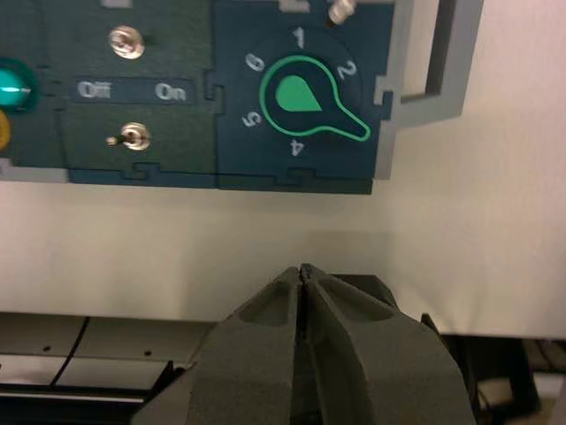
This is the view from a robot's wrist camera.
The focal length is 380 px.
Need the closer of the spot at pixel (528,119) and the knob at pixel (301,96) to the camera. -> knob at pixel (301,96)
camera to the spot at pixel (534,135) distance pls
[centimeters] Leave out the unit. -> 30.6
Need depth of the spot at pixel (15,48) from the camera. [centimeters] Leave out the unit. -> 21.9
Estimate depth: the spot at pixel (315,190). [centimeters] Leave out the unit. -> 23.9
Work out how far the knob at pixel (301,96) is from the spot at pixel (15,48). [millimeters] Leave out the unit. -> 173
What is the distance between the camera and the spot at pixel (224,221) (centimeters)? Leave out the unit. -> 34.4
